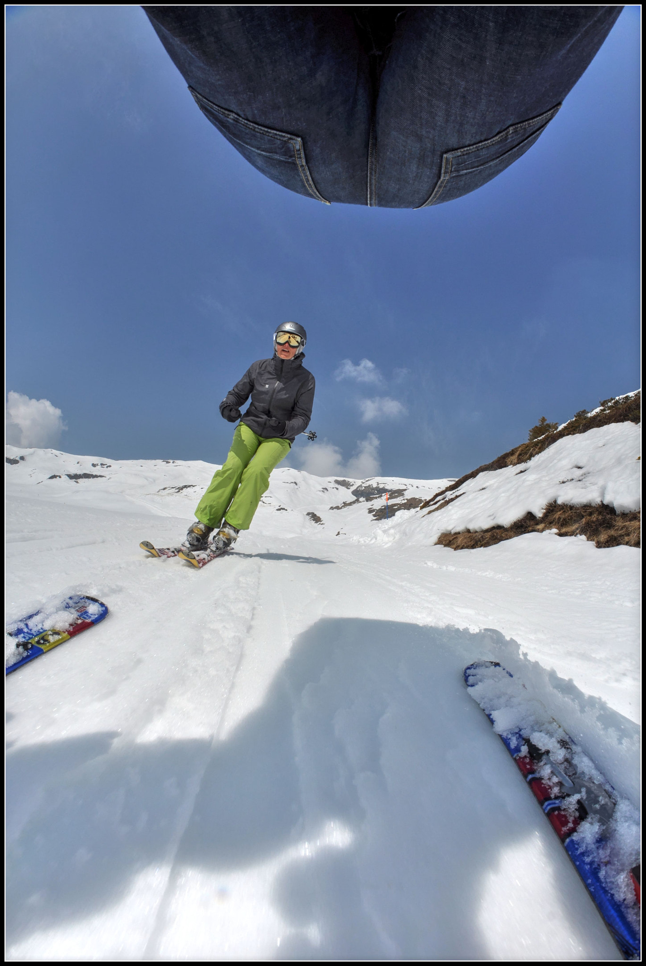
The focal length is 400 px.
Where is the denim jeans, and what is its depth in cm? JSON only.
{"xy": [383, 91], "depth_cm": 33.5}
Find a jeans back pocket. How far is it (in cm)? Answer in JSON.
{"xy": [263, 148], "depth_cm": 35.5}
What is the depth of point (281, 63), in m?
0.302
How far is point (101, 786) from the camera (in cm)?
21.1
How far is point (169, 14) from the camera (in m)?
0.279
